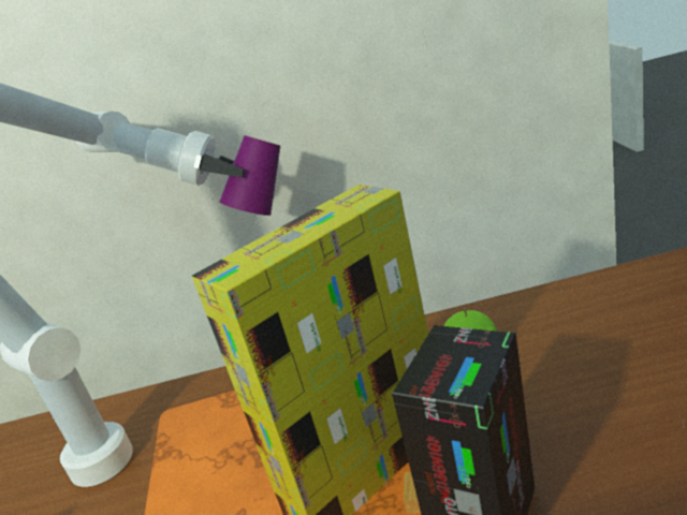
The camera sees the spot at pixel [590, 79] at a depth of 985 mm.
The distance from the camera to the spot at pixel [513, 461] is 479 mm.
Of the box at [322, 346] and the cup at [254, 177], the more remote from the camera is the cup.
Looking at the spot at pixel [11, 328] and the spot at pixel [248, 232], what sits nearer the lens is the spot at pixel [11, 328].
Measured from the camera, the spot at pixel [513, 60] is 958 mm away.
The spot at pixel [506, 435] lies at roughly 457 mm from the camera.
